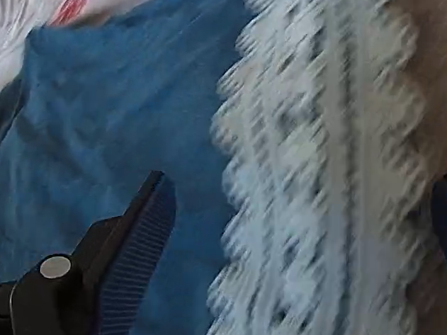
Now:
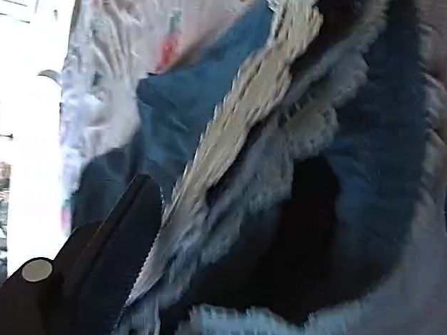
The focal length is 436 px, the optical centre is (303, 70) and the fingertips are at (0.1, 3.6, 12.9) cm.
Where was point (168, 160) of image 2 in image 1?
[42, 121]
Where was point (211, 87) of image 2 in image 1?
[114, 54]
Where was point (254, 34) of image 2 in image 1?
[187, 12]
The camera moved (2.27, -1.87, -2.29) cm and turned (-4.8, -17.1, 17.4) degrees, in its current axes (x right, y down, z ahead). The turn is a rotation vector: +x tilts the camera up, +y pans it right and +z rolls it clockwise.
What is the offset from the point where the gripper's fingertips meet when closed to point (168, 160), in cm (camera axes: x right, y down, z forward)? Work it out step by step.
Same point in image 1: (42, 121)
Lens distortion: too large to triangulate
Depth ≈ 31.8 cm
Right of the camera ≈ -10.4 cm
Down from the camera ≈ 6.9 cm
From the fingertips = (right, down, depth) - fingertips = (-10.4, 6.9, 31.8) - (0.1, 3.6, 12.9) = (-10.5, 3.3, 18.9) cm
Between the fingers? no
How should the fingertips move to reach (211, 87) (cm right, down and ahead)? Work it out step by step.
Same point in image 1: (114, 54)
Lens distortion: too large to triangulate
Depth ≈ 28.0 cm
Right of the camera = (x - centre x) · depth / focal length = (211 - 303) · 28.0 / 436 = -5.9 cm
Down from the camera = (y - centre y) · depth / focal length = (87 - 70) · 28.0 / 436 = 1.1 cm
From the fingertips = (right, down, depth) - fingertips = (-5.9, 1.1, 28.0) - (0.1, 3.6, 12.9) = (-6.0, -2.5, 15.1) cm
Between the fingers? no
